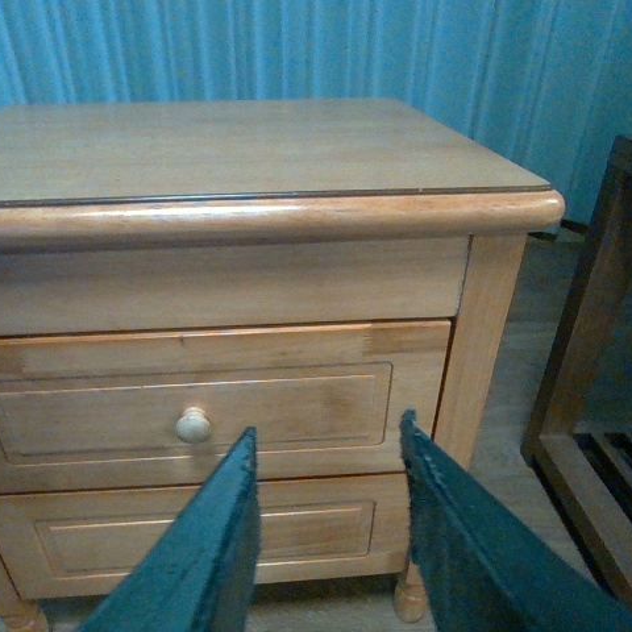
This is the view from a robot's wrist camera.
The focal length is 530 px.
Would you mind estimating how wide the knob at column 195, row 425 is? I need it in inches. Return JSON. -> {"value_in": 0.9}
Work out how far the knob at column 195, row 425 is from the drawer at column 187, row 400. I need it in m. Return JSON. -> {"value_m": 0.019}
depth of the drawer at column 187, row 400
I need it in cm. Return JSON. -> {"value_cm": 38.2}
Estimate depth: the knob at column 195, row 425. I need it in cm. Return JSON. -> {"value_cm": 37.7}
